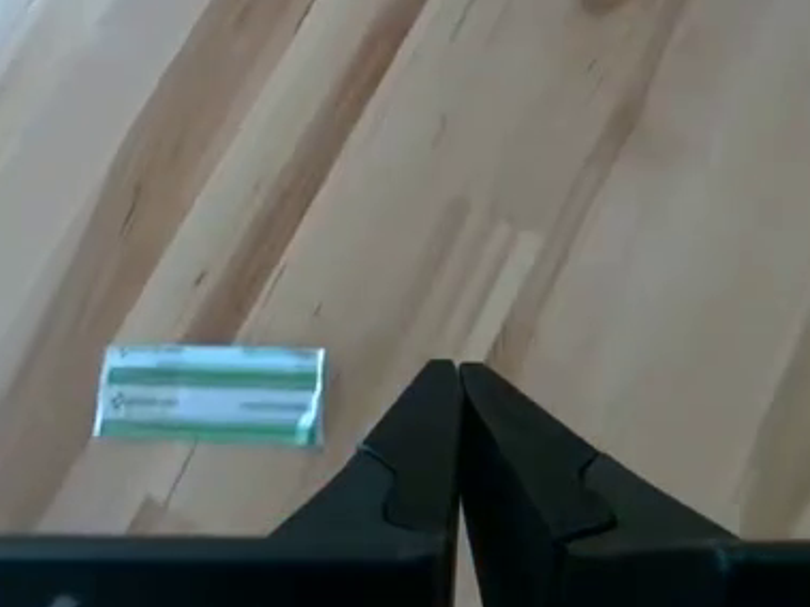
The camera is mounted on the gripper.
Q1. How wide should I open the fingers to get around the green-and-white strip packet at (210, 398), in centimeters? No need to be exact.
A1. 4

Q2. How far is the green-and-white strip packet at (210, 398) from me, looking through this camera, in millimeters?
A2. 262

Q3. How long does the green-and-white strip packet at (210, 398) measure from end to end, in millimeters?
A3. 90

